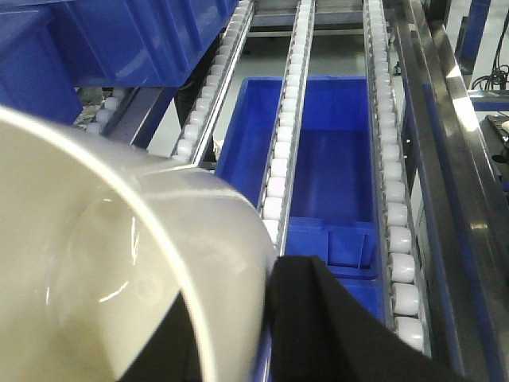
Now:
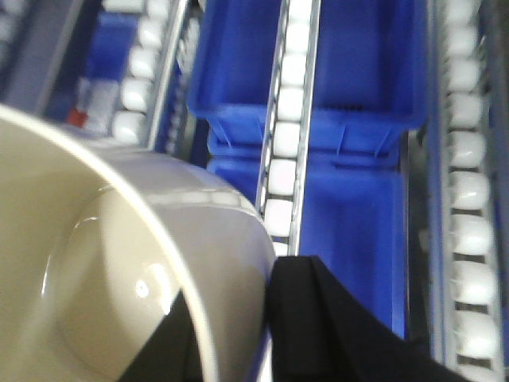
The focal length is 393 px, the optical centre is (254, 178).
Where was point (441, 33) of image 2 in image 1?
[375, 151]
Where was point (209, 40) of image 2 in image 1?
[222, 173]
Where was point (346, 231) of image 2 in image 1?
hidden
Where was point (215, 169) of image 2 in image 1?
hidden
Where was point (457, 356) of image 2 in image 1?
hidden
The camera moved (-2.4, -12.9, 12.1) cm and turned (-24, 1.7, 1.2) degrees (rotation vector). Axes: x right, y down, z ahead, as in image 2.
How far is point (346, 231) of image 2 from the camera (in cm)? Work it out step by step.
Same point in image 1: hidden, so can't triangulate
Estimated depth ≈ 79.6 cm
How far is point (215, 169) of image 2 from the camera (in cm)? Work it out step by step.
Same point in image 1: hidden, so can't triangulate
Estimated depth ≈ 73.5 cm
